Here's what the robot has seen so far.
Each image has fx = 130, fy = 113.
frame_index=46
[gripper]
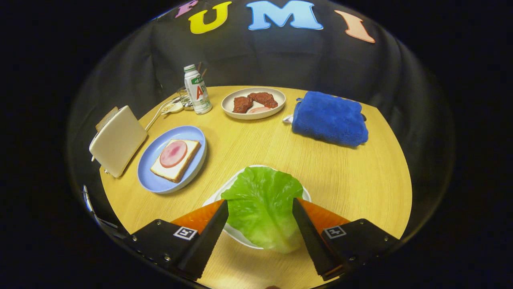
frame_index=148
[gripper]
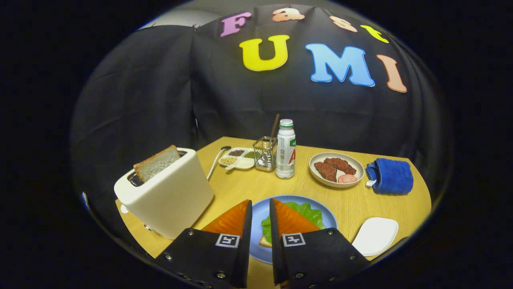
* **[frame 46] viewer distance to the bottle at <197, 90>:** 33 cm
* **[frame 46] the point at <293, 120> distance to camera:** 28 cm
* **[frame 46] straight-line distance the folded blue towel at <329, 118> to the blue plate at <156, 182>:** 41 cm
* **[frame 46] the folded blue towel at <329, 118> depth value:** 25 cm
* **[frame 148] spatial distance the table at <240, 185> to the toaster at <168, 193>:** 25 cm
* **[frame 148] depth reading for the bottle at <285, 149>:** 37 cm
